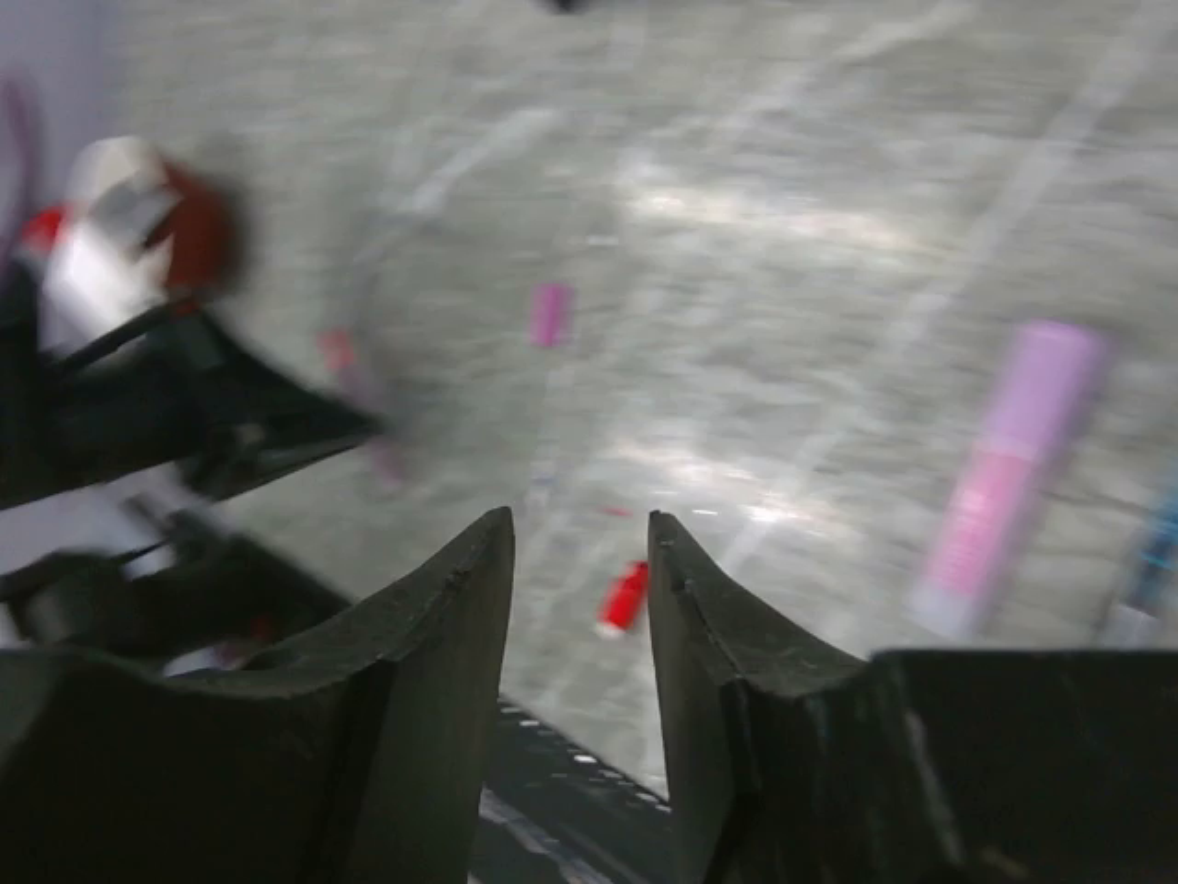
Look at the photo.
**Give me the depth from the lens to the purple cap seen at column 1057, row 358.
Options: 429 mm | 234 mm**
234 mm

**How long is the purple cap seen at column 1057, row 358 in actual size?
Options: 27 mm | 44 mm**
44 mm

